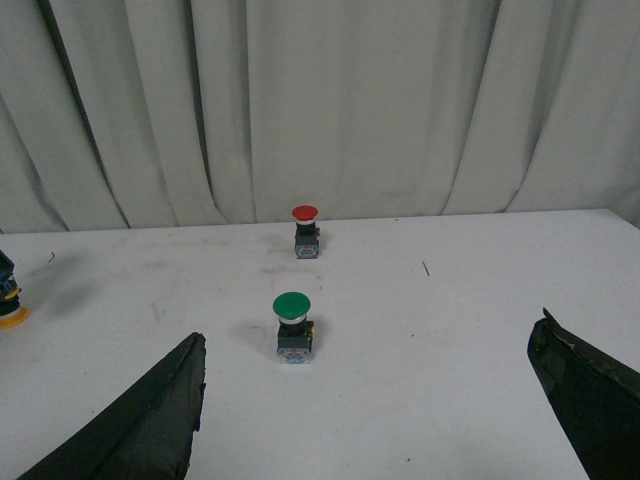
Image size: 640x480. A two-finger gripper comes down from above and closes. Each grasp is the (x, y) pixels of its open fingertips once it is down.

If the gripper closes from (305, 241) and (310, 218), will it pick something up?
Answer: Yes

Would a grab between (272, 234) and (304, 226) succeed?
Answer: No

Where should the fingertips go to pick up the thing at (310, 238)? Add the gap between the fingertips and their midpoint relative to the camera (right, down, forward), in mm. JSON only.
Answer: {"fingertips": [[280, 224], [332, 233]], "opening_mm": 85, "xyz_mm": [-23, -23, 595]}

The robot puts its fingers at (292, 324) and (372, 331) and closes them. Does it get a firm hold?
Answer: No

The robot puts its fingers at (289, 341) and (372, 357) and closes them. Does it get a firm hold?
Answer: No

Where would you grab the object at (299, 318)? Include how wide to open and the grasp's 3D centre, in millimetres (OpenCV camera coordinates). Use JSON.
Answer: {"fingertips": [[265, 323], [321, 328]], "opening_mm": 59, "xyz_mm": [-29, 85, 416]}

